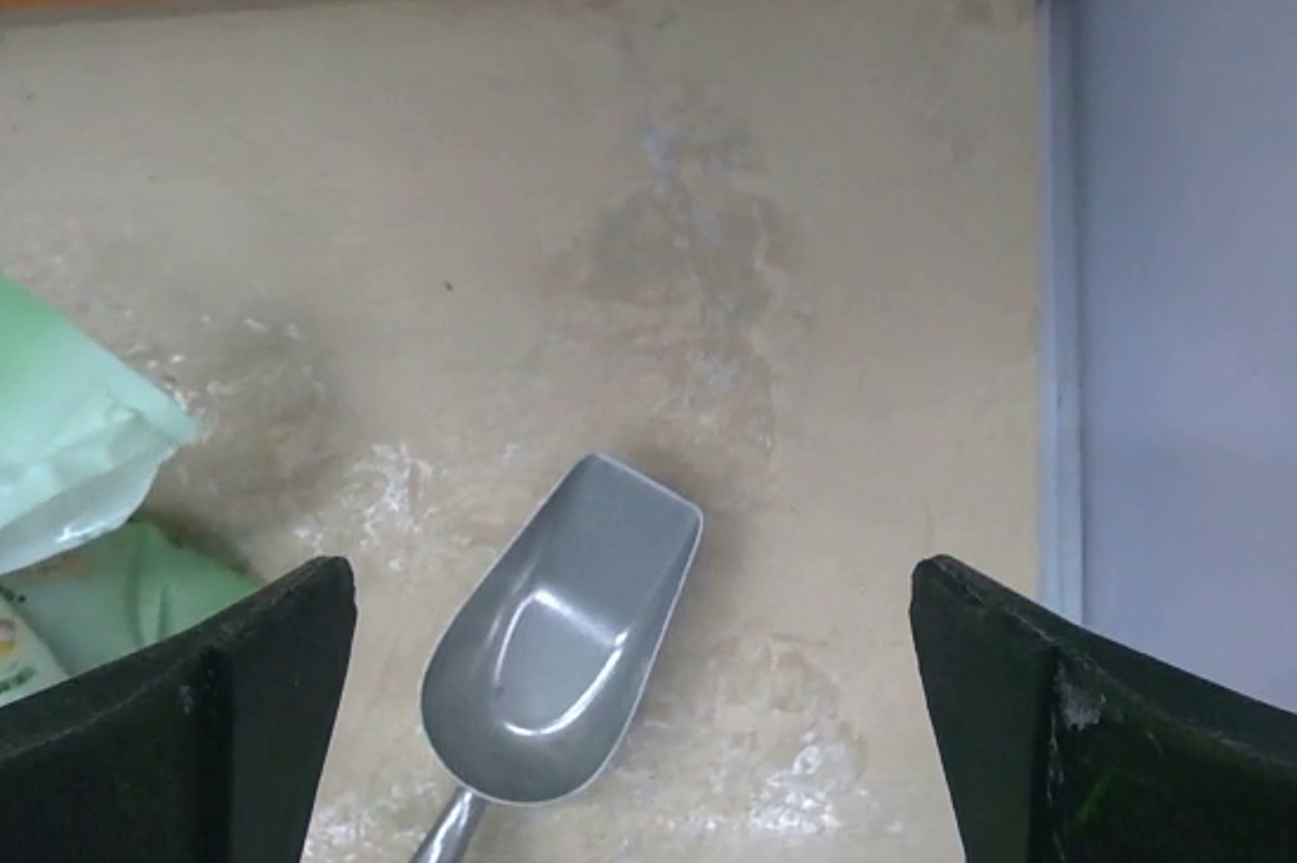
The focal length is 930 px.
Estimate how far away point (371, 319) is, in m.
0.398
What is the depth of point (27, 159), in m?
0.410
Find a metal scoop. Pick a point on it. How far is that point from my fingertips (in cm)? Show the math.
Where the fingertips would meet: at (633, 575), depth ≈ 15.0 cm
Metal scoop: at (560, 635), depth ≈ 38.8 cm
Forward = object depth - fingertip depth = 38.8 - 15.0 = 23.8 cm
Right of the fingertips ≈ -3.3 cm
Down from the fingertips ≈ 5.0 cm
Total distance = sqrt(forward^2 + right^2 + down^2) = sqrt(23.8^2 + (-3.3)^2 + 5.0^2) = 24.5 cm
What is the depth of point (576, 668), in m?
0.388
